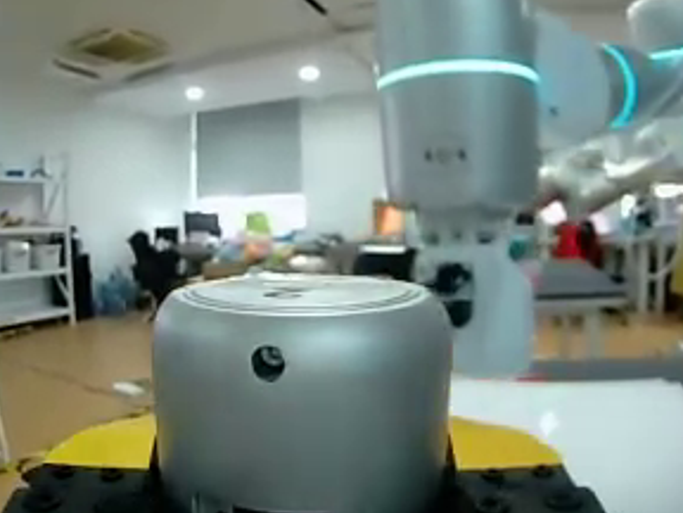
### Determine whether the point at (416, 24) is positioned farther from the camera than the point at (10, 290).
no

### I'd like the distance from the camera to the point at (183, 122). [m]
about 6.22 m

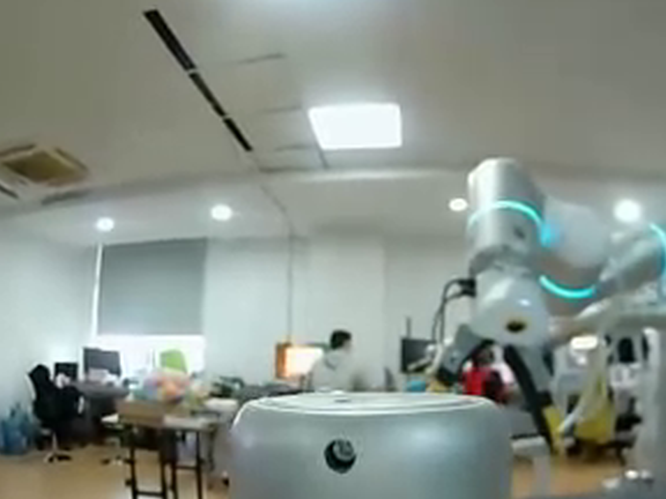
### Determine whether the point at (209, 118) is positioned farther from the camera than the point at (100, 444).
no

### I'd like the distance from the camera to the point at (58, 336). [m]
about 5.17 m

